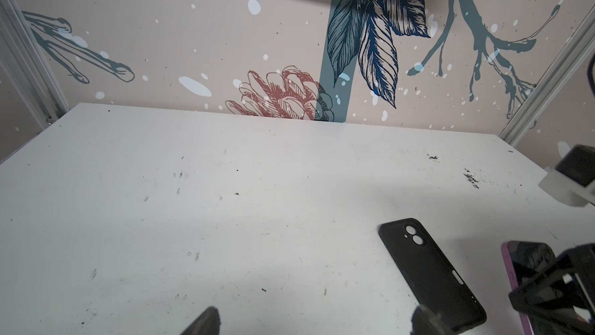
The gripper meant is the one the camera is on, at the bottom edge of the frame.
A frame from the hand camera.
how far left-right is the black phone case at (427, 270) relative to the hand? right: 15.9 centimetres
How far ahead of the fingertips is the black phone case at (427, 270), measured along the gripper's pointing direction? 16.5 centimetres
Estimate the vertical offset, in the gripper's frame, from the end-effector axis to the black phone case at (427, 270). down: 14.4 centimetres
